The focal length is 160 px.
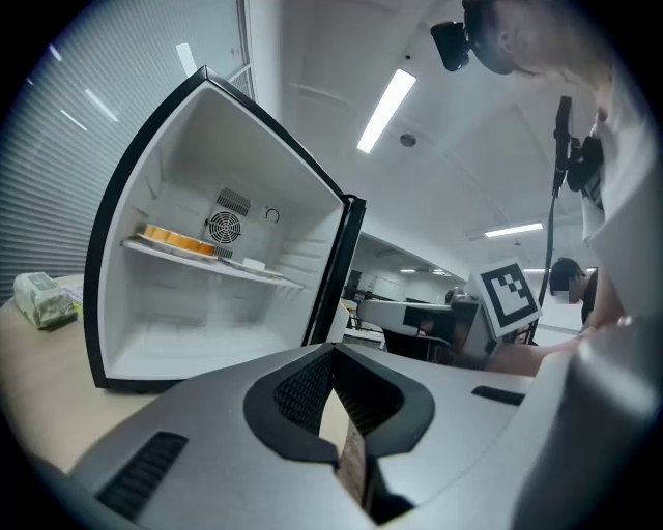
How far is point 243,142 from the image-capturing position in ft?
0.717

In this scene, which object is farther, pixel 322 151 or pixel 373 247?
pixel 373 247

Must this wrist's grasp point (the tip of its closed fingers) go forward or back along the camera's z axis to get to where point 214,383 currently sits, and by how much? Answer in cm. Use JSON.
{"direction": "back", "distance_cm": 5.9}

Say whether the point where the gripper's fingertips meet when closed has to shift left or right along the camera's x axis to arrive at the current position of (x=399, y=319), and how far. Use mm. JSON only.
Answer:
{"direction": "right", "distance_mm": 60}

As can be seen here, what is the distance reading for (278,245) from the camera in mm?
492

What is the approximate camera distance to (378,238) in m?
3.278

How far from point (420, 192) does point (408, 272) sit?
2.537 meters

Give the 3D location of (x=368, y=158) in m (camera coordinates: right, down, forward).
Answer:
(0.689, -2.046, 2.542)

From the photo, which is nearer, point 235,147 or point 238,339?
point 235,147

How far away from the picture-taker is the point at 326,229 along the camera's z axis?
39.9 centimetres

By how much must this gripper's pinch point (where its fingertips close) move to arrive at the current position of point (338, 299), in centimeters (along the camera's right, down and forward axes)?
(1.0, 2.4, 27.7)

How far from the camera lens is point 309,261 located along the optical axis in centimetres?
40.7

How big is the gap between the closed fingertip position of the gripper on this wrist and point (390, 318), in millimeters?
67

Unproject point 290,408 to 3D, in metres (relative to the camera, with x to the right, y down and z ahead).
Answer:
(-0.021, 0.072, 0.064)

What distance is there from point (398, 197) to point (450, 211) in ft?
4.523

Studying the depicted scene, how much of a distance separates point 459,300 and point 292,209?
48.4cm

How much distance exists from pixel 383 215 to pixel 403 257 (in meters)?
1.875

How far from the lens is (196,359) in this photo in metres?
0.206

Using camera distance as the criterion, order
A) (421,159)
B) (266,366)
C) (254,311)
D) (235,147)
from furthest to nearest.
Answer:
(421,159), (254,311), (235,147), (266,366)

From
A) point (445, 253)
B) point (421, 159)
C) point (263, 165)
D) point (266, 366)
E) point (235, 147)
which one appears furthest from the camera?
point (445, 253)

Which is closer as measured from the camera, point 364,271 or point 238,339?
point 238,339

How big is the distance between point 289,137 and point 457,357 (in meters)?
0.383

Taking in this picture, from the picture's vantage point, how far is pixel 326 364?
0.095 meters

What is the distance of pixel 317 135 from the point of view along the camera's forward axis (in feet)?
7.477

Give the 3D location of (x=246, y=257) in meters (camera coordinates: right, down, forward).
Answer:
(-0.246, -0.033, 0.422)

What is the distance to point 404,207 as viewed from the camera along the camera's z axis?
10.106ft

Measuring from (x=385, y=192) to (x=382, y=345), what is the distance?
313.5 cm
